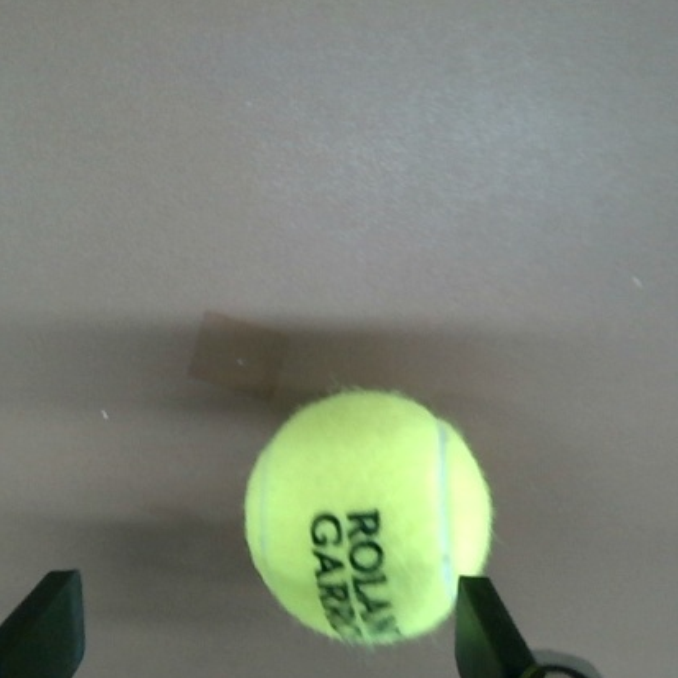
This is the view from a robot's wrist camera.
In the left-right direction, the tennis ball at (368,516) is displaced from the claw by 2.3 centimetres right.
